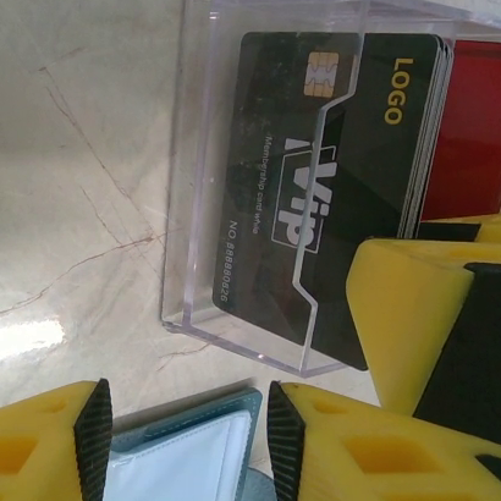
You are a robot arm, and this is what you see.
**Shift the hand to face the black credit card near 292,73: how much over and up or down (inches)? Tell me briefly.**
Move 1.1 inches to the right and 2.1 inches up.

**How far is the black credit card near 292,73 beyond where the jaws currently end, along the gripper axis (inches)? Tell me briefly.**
2.6 inches along the approach axis.

